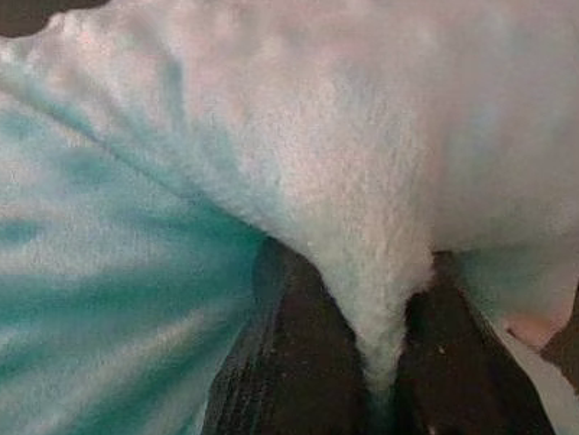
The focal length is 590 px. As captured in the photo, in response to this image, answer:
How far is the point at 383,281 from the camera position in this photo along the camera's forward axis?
0.069 metres

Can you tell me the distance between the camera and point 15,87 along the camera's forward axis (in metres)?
0.128

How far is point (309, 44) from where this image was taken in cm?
9.9

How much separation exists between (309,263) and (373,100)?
26 millimetres

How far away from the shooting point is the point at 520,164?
0.100 m

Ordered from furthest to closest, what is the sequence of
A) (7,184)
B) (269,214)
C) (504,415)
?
(7,184) → (269,214) → (504,415)

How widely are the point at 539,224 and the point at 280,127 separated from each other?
2.19 inches

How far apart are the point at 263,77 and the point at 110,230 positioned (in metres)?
0.037

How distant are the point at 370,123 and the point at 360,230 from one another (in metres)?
0.017

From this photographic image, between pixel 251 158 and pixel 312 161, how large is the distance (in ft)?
0.038

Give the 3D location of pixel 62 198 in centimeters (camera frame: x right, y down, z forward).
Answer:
(-4.2, -0.3, 10.7)

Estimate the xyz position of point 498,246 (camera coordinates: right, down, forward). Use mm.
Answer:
(39, 5, 108)

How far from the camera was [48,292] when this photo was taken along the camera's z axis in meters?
0.096

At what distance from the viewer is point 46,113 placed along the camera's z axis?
120 millimetres

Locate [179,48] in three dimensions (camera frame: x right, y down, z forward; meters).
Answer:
(-0.021, -0.033, 0.112)

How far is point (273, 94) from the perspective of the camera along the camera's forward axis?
0.090m

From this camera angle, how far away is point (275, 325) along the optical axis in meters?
0.067

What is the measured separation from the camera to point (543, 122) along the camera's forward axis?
0.345 ft

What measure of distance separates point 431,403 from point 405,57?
57 millimetres

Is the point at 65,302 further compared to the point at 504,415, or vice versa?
the point at 65,302

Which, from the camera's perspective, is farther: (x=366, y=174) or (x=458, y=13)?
(x=458, y=13)

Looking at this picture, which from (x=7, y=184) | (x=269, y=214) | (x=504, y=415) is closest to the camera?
(x=504, y=415)

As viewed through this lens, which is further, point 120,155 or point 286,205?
point 120,155
